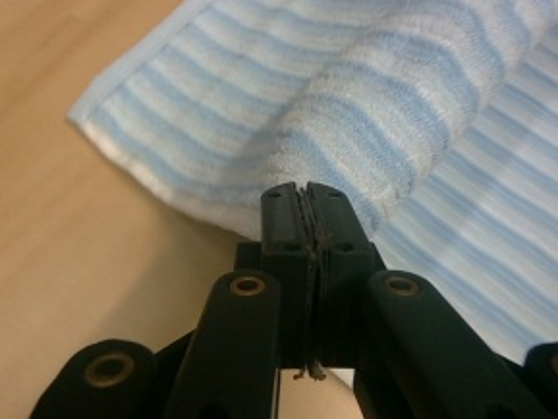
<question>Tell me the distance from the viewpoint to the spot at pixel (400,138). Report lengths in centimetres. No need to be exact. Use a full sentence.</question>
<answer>The spot at pixel (400,138) has a depth from the camera of 17cm.</answer>
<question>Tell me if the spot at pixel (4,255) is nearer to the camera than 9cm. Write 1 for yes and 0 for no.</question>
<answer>0</answer>
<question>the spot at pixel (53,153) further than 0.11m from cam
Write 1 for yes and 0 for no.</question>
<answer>1</answer>
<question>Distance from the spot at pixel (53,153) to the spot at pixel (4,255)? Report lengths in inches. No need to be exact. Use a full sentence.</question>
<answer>In the real scene, the spot at pixel (4,255) and the spot at pixel (53,153) are separated by 2in, point to point.</answer>
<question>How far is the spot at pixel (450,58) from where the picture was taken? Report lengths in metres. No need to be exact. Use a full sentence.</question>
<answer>In camera coordinates, the spot at pixel (450,58) has a depth of 0.18m.</answer>
